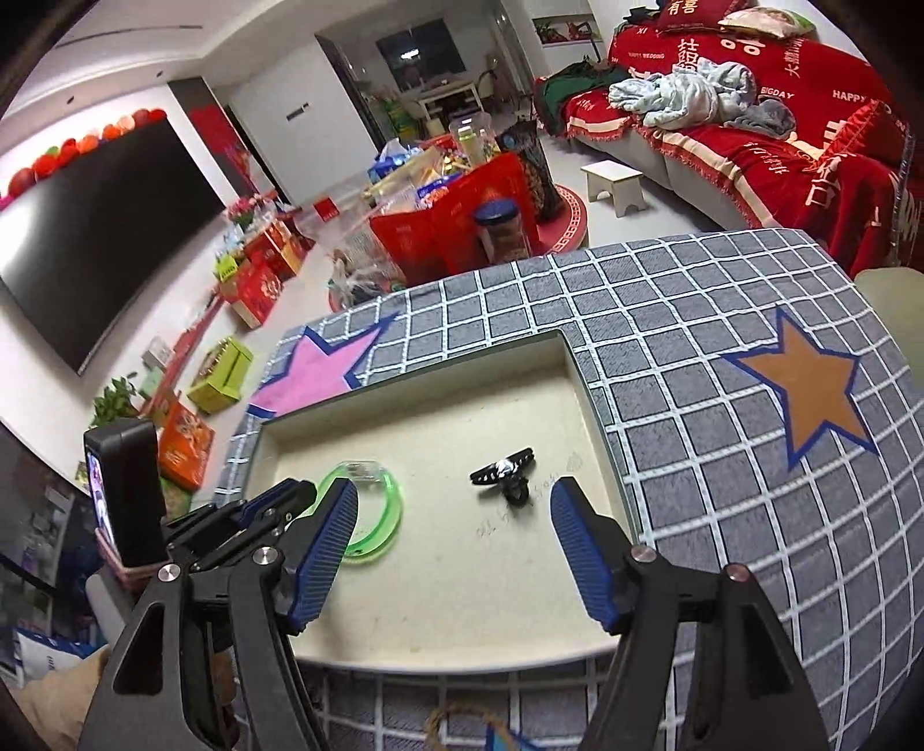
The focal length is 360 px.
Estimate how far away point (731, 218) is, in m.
0.741
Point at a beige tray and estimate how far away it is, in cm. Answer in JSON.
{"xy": [473, 587], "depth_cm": 18.9}
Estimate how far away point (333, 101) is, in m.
3.081
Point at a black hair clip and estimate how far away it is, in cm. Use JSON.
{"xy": [505, 473], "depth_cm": 21.4}
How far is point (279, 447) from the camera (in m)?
0.322
